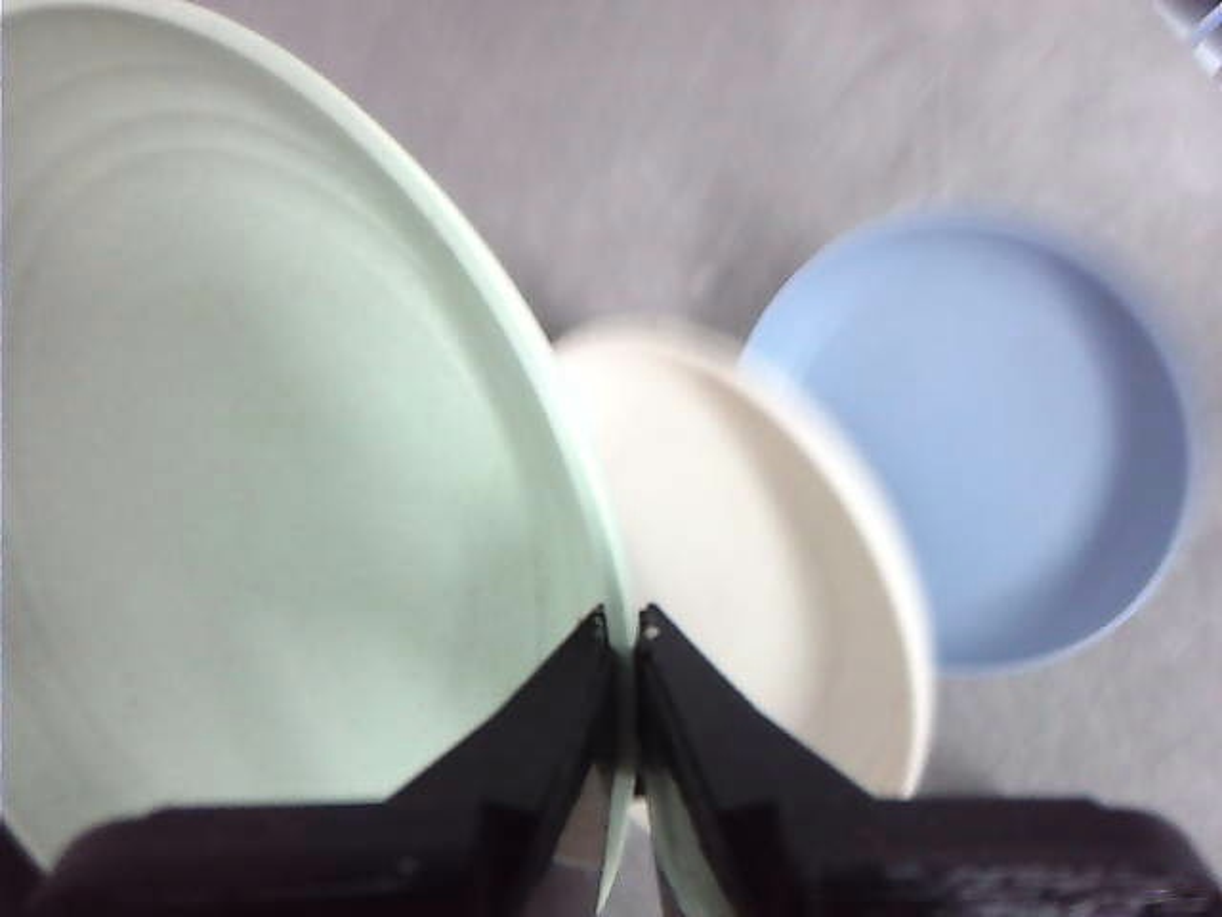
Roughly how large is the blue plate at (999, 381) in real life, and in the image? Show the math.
Real size ≈ 18.7 cm
Opposite edges: (873, 227), (1124, 616)
Apparent size = √((1124 - 873)² + (616 - 227)²) = 463 px
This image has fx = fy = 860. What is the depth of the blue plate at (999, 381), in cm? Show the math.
Depth = focal length × real size / apparent size = 860 × 18.7 / 463 = 34.7 cm
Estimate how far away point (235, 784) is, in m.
0.181
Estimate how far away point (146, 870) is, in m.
0.052
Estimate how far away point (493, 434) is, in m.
0.147
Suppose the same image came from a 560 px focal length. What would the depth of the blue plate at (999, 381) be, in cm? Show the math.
Depth = focal length × real size / apparent size = 560 × 18.7 / 463 = 22.6 cm
